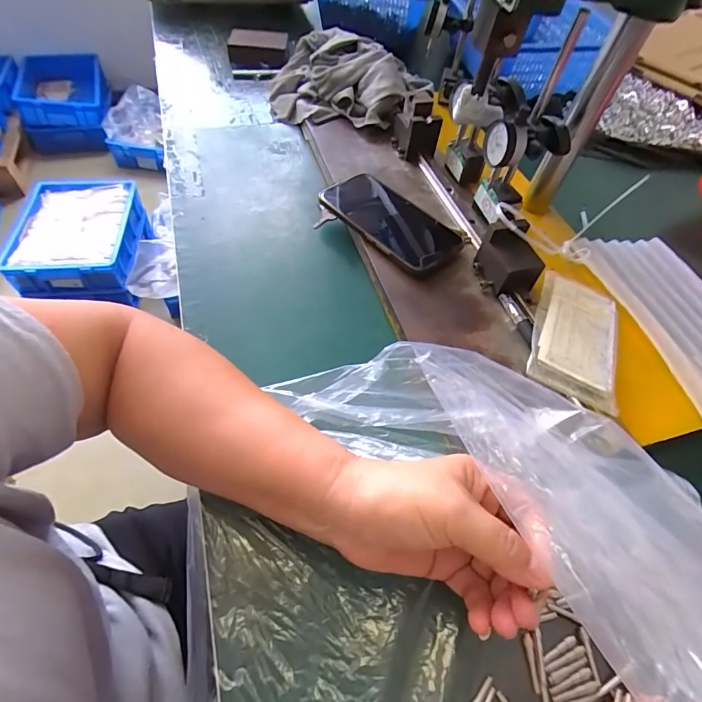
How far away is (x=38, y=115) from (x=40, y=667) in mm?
2437

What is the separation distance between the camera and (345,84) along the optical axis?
58.4 cm

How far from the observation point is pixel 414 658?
25.2 centimetres

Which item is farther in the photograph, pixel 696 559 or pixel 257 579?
pixel 257 579

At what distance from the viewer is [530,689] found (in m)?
0.25

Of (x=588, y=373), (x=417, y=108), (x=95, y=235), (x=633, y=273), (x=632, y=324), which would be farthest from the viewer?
(x=95, y=235)

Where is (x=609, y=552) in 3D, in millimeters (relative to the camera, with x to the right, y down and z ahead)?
(117, 91, 189)

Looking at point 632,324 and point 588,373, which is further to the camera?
point 632,324

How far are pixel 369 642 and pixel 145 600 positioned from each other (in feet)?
0.80

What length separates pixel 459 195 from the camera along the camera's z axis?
538 mm

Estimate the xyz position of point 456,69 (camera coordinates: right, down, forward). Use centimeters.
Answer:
(15.6, -41.5, 61.9)

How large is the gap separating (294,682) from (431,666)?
81mm

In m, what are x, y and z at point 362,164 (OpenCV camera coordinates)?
(0.014, -0.234, 0.527)

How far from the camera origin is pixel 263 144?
23.10 inches

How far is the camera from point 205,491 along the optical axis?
0.29 m

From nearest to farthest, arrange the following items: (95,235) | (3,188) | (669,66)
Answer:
(669,66), (95,235), (3,188)

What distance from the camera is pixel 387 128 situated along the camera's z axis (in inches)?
22.55

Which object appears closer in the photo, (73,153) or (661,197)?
(661,197)

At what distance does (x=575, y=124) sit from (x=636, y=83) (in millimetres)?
442

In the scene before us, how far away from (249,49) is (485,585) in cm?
88.9

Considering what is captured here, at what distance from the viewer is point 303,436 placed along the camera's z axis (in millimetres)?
260

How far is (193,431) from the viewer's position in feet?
0.89

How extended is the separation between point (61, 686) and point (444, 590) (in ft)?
0.71
